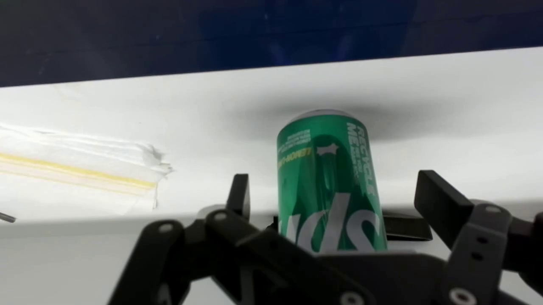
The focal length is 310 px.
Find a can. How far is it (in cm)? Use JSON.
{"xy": [325, 170], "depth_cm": 16.0}
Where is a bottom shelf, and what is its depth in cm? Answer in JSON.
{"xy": [191, 101], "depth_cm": 17.0}
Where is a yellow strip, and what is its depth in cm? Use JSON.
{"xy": [76, 170], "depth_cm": 24.4}
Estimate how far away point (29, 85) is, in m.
0.157
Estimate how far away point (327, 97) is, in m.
0.169
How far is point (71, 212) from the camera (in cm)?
34.9
